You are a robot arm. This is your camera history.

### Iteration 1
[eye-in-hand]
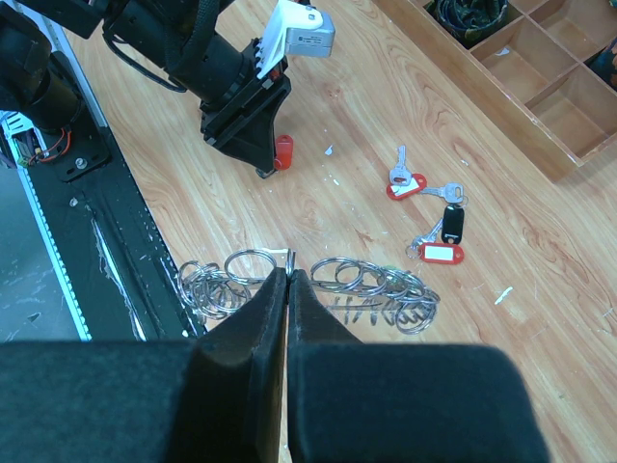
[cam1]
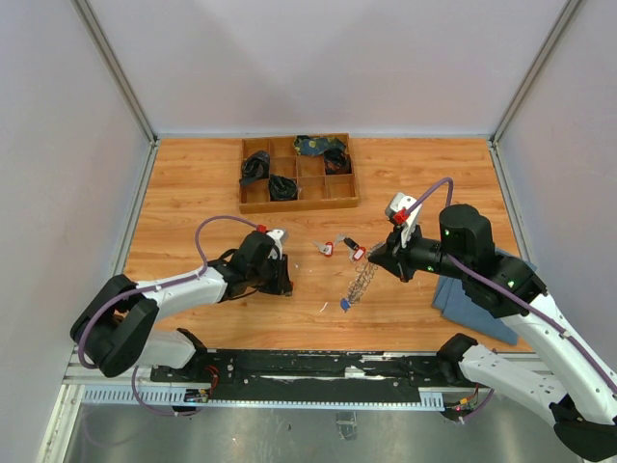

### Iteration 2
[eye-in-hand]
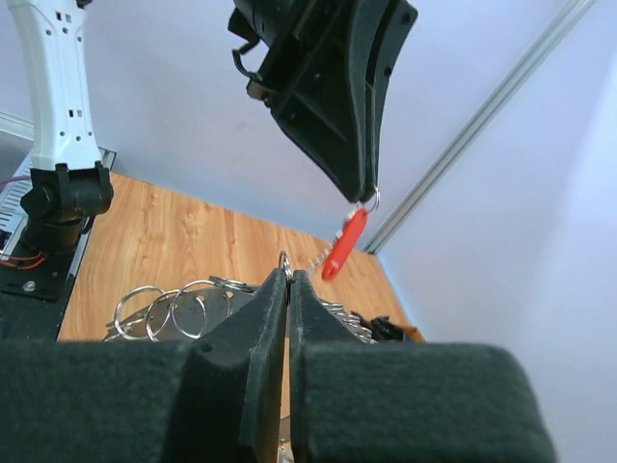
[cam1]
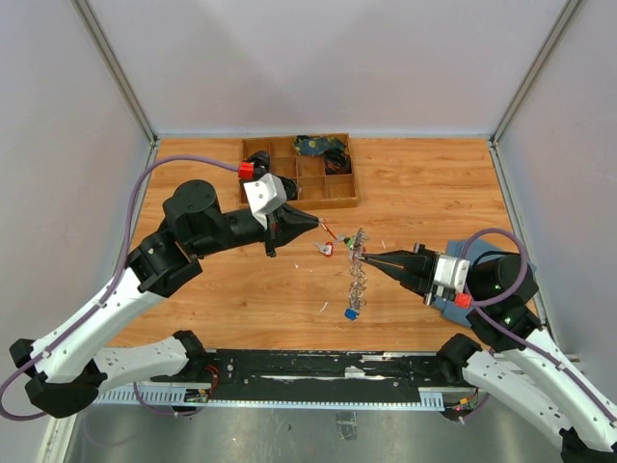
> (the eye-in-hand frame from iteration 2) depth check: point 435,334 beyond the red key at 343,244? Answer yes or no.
yes
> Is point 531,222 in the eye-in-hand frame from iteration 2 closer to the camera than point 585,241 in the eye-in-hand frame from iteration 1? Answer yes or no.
no
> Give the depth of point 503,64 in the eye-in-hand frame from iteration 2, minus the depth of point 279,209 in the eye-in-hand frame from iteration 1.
16.0 inches
